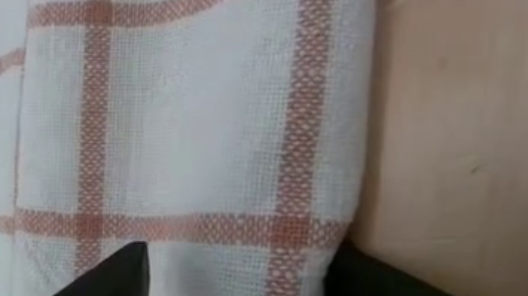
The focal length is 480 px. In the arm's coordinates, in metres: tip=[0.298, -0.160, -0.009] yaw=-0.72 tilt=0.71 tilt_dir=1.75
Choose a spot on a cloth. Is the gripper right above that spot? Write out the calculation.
Cloth: pixel (92, 69)
Going straight down, the gripper lands at: (241, 268)
Offset right in the picture: about -0.036 m
Offset up in the picture: about 0.050 m
Picture right, in the arm's axes = (cos(yaw), sin(yaw)) = (cos(-0.72), sin(-0.72)) = (0.752, -0.659)
Picture up, in the arm's axes = (-sin(yaw), cos(yaw)) = (0.659, 0.752)
Move = offset right * picture right + offset up * picture up = -0.036 * (0.752, -0.659) + 0.050 * (0.659, 0.752) = (0.006, 0.061) m
Target = tip + move = (0.298, -0.160) + (0.006, 0.061) = (0.304, -0.099) m
Distance to move = sqrt(0.006^2 + 0.061^2) = 0.061 m
Lined up (within 0.02 m)? 0.061 >= 0.02, so no
